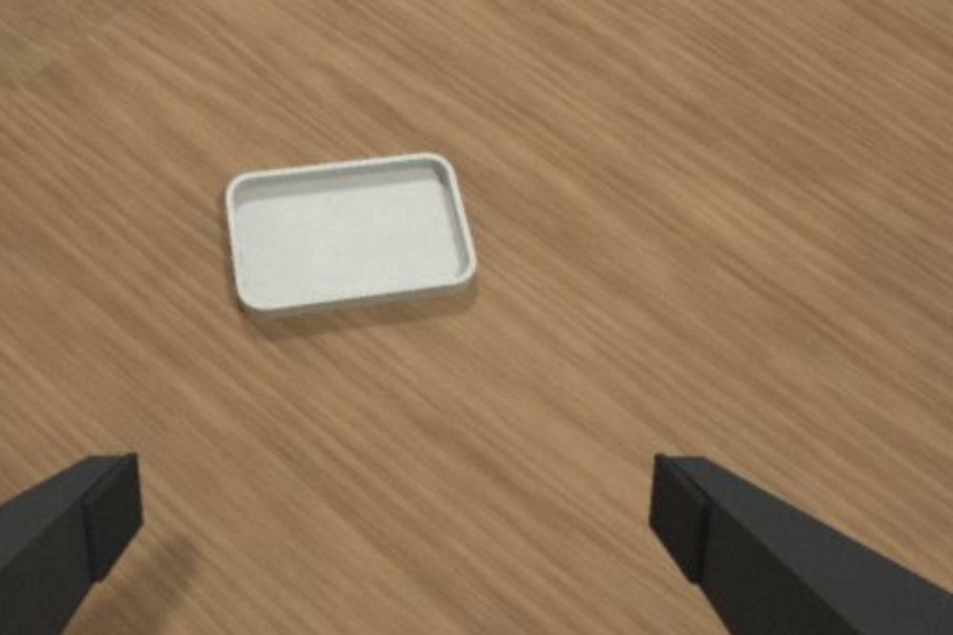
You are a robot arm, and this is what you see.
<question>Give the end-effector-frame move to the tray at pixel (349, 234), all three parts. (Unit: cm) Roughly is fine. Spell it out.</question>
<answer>left by three centimetres / up by two centimetres / forward by thirty-two centimetres</answer>
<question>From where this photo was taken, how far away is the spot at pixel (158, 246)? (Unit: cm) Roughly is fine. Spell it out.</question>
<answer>forty-five centimetres</answer>
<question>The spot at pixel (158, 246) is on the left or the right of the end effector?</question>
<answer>left</answer>
